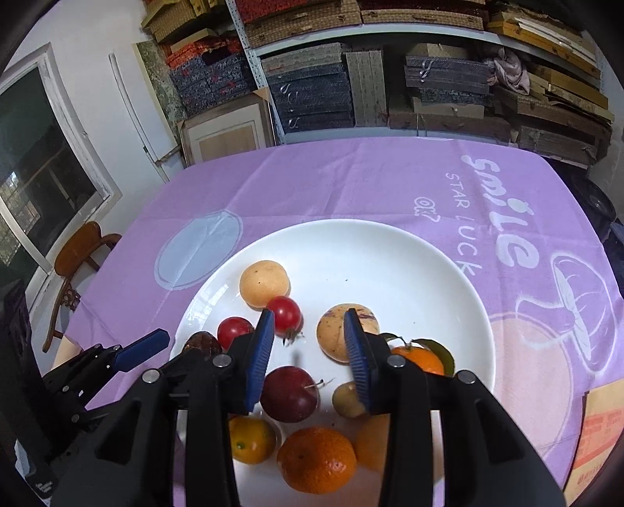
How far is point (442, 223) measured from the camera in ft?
0.81

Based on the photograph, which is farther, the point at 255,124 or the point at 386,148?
the point at 255,124

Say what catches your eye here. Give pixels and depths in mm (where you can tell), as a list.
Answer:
- pale orange fruit (264,283): 206 mm
- red tomato (285,314): 175 mm
- brown envelope (597,433)
- speckled yellow fruit (337,332)
- dark red plum (289,394): 131 mm
- plate (390,254): 207 mm

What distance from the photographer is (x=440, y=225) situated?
0.809ft

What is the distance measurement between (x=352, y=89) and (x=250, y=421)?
47.75 inches

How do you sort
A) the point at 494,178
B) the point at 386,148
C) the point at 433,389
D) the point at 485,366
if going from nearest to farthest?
the point at 433,389, the point at 485,366, the point at 494,178, the point at 386,148

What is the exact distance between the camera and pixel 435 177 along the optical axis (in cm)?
30.7

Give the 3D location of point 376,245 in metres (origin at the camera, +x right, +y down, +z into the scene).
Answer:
(0.062, -0.011, 0.215)

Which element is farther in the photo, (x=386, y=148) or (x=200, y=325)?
(x=386, y=148)

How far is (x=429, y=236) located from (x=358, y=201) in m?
0.11

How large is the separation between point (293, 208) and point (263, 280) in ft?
0.51

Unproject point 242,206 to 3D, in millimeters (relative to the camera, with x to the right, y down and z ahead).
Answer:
(-107, -82, 373)

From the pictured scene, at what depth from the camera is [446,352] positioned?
0.401 ft

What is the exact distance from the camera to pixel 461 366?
0.428 ft

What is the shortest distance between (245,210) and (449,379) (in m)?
0.35

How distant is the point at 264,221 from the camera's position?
32.9 centimetres

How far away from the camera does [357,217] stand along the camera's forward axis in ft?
0.95

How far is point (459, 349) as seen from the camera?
5.51 inches
